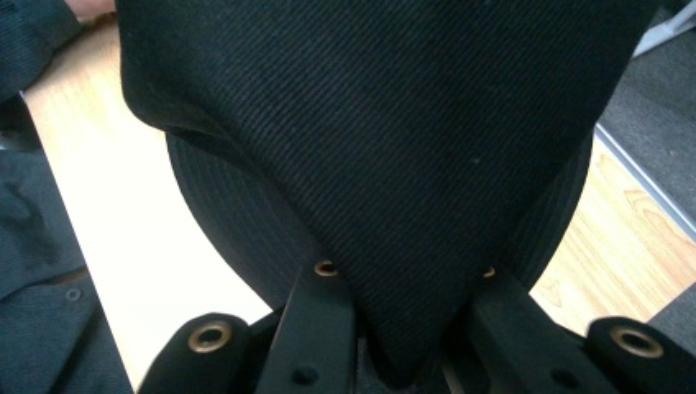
the surface at (166,294)-the black cloth at (386,164) closer to camera: The black cloth at (386,164).
more distant of the surface at (458,130) / the surface at (693,265): The surface at (693,265).
measured depth of the surface at (455,54): 0.064 m.
